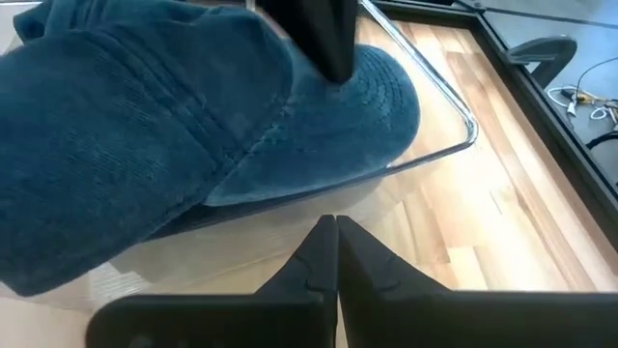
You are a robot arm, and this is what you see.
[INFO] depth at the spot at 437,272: 22.7 centimetres
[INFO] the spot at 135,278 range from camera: 19.3 centimetres
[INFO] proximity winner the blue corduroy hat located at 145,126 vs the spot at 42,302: the blue corduroy hat located at 145,126
